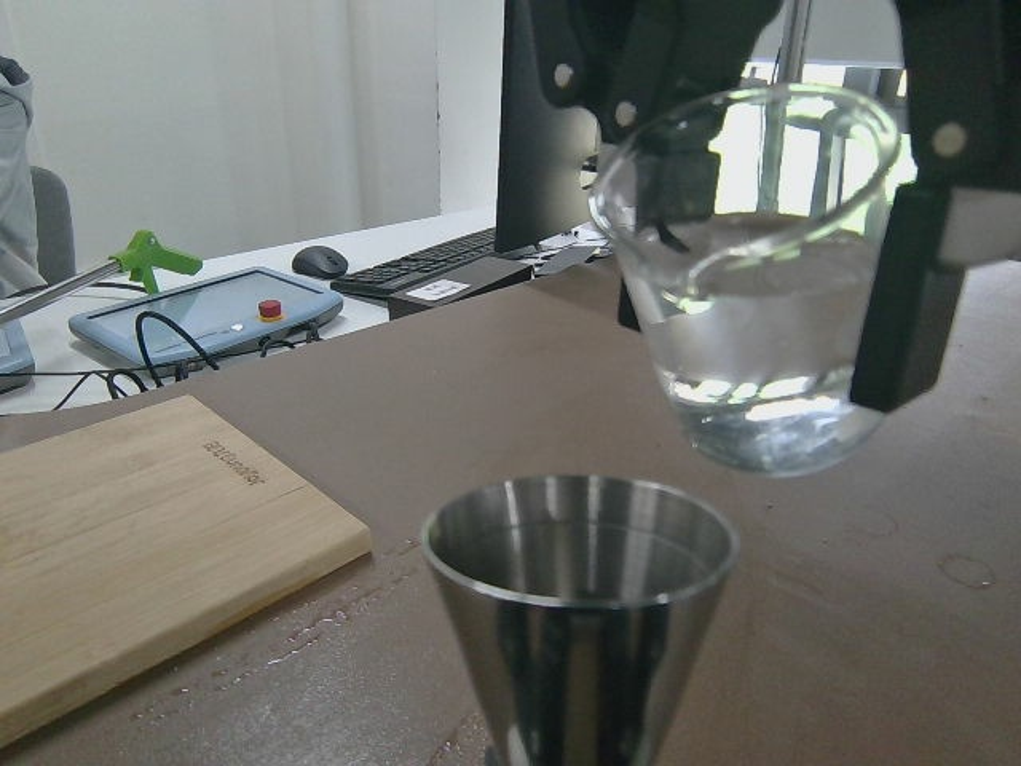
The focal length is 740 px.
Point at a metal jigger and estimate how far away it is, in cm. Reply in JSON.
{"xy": [579, 581], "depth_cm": 13.2}
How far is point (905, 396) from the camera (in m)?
0.13
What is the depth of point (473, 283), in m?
1.00
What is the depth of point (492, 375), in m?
0.66
